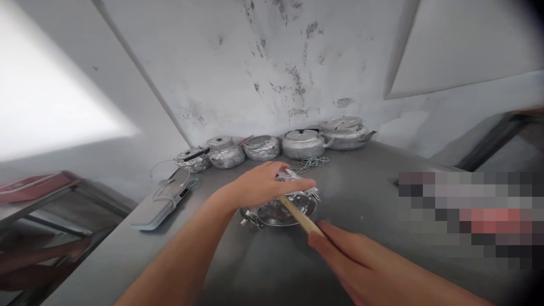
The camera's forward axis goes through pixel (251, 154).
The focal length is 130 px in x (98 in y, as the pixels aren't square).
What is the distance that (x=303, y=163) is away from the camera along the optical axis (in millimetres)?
442

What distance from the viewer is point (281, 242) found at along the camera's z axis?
240 millimetres

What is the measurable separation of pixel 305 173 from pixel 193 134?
0.519 metres

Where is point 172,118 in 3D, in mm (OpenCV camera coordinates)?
(-335, -203, 563)

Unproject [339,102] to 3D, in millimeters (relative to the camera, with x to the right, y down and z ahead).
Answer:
(335, -256, 501)

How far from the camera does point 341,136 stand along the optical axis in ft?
1.406

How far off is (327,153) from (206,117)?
0.513 metres

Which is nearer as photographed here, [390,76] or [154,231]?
[154,231]

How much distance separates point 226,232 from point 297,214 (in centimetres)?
17.5

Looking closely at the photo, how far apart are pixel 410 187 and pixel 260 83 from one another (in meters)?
0.587

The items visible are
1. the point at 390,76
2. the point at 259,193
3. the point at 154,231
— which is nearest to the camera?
the point at 259,193

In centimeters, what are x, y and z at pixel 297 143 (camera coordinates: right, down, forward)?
(15.1, -4.7, 43.6)

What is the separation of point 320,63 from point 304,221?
58.1 cm

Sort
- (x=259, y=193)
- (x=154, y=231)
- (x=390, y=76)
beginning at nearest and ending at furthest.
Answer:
(x=259, y=193)
(x=154, y=231)
(x=390, y=76)

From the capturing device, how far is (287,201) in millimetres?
239

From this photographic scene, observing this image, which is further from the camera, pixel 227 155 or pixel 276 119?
pixel 276 119

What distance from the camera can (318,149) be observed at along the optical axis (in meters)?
0.435

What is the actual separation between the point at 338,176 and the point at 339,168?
4.3 centimetres

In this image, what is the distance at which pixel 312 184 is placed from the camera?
0.193m

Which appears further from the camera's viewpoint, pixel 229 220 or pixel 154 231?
pixel 154 231

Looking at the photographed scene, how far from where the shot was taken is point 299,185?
185 mm

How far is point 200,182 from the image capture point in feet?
1.653

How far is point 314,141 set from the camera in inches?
16.63
